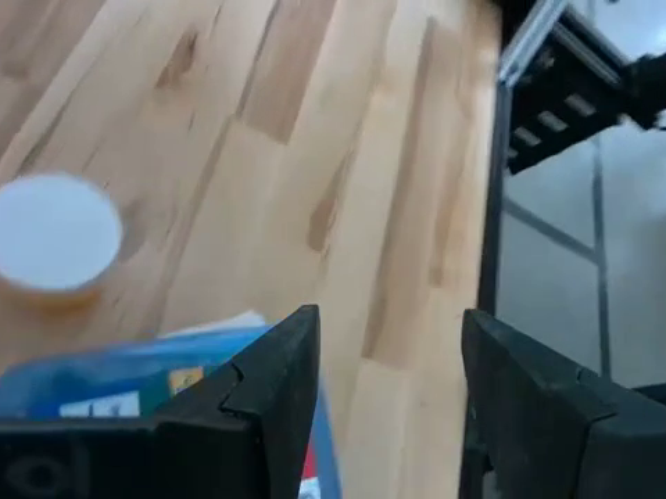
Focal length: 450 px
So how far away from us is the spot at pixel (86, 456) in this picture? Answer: 0.036 m
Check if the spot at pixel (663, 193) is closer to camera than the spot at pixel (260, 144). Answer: no
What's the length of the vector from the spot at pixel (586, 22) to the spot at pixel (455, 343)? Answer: 0.493 m
